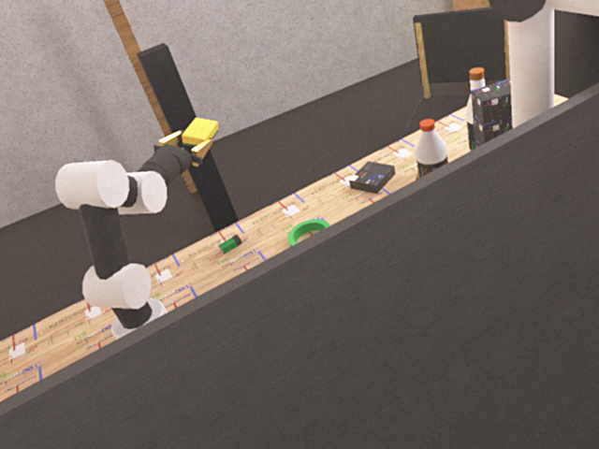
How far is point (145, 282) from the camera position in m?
1.102

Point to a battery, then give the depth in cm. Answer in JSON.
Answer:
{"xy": [230, 244], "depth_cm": 129.0}

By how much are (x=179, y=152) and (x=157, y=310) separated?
1.175 ft

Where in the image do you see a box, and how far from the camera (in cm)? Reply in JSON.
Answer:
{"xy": [372, 177], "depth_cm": 135.0}

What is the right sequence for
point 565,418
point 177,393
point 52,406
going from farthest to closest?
point 565,418 > point 177,393 > point 52,406

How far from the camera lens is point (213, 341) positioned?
2.080 feet

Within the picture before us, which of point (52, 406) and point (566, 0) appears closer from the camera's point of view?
point (52, 406)

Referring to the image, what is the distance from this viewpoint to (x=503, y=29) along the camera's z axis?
2.325 m

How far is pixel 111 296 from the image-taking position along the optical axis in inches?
41.44

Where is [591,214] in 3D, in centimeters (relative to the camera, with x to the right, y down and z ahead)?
(46.2, -1.6, 86.4)

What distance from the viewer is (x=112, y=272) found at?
1.055 metres

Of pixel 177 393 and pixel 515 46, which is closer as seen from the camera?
pixel 177 393

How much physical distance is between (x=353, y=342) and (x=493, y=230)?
25.2 centimetres

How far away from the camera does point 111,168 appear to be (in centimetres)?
102.1

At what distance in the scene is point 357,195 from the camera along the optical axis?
1.349 metres

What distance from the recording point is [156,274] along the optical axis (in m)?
1.306

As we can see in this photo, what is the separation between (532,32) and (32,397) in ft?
2.859

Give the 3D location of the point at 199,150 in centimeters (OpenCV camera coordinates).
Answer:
(-23.0, -17.2, 129.7)

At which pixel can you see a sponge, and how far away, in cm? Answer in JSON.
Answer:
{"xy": [199, 132], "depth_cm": 135.9}

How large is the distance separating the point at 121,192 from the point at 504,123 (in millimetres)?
795
